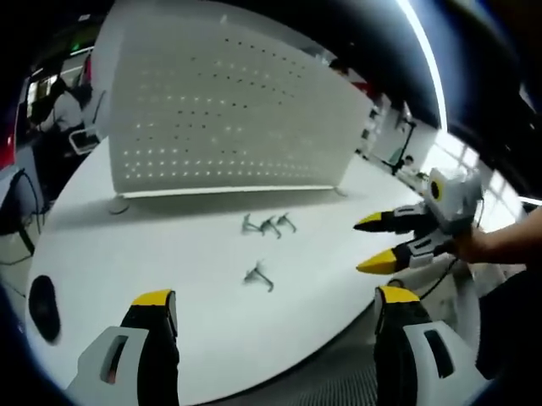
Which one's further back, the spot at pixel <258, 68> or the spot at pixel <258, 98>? I think the spot at pixel <258, 98>.
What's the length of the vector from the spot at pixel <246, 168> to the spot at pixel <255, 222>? About 0.139 m apart.
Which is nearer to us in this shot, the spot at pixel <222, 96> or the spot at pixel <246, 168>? It looks like the spot at pixel <222, 96> is nearer.
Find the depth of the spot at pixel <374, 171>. Roughly 1.412 m.
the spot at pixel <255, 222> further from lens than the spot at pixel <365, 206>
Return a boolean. False
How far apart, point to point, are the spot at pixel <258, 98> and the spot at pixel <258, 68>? Around 0.067 m, point to point.
